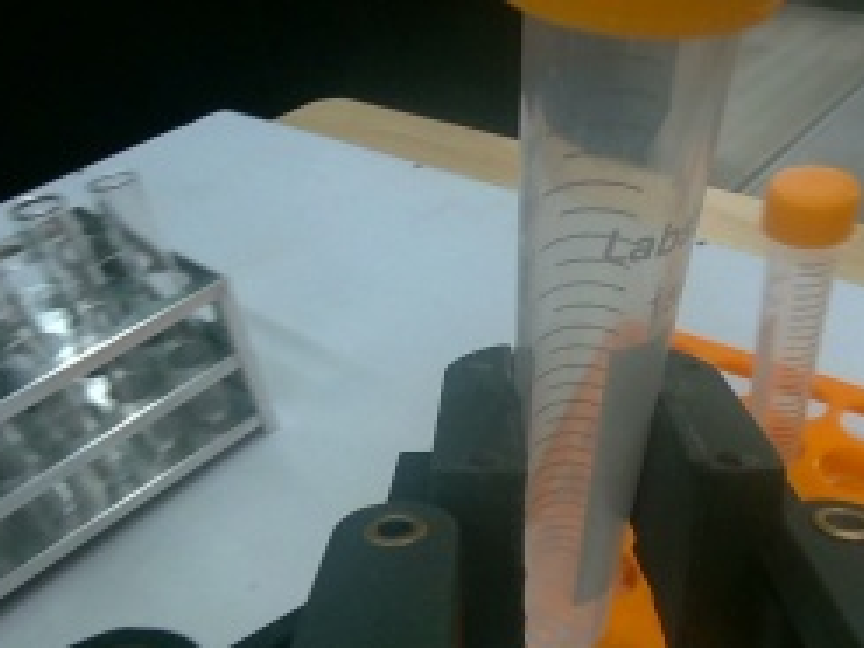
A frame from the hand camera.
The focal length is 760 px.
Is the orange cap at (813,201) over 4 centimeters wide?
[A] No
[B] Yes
A
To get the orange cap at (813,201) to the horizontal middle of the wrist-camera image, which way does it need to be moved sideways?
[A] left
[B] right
A
